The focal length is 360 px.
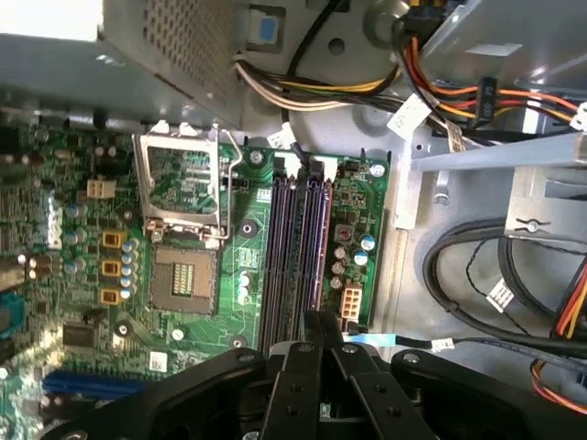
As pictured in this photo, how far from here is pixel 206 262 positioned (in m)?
0.223

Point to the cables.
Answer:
[437,286]

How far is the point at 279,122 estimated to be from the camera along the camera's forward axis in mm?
221

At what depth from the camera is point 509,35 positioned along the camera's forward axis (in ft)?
0.443

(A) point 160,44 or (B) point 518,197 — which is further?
(B) point 518,197

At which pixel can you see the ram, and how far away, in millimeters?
[323, 242], 208 millimeters

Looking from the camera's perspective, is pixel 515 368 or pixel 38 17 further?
pixel 515 368

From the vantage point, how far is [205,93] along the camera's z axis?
0.149m

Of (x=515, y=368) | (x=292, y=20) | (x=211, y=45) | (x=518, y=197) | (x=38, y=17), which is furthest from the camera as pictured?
(x=515, y=368)

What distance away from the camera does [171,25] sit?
0.107 meters

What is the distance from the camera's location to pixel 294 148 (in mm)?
209

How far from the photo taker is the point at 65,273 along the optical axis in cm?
23.0

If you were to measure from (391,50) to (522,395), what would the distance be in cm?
19.3

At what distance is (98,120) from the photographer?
0.729 feet

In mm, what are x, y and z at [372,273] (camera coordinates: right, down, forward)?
(48, 30, 223)

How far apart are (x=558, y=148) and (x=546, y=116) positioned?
0.151 m

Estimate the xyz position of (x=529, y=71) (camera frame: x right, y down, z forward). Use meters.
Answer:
(0.112, -0.073, 0.171)

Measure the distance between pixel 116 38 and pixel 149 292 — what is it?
0.178 meters

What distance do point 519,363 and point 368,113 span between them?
0.623ft
